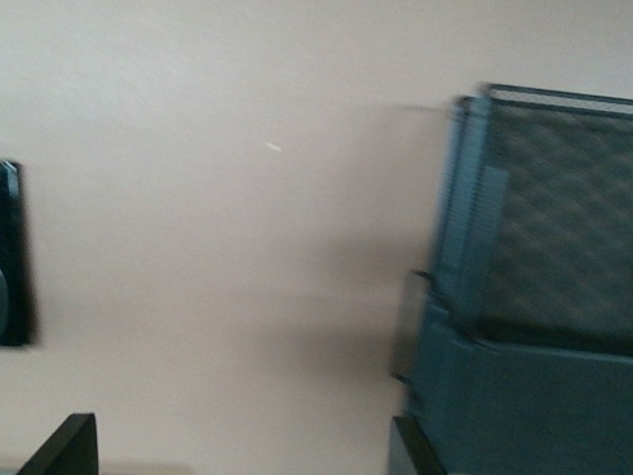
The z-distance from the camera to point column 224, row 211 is 39.3 cm.
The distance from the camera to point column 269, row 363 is 41.2 cm.
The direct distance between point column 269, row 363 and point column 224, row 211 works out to 13.2 cm.
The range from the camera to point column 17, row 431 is 42.4 cm.
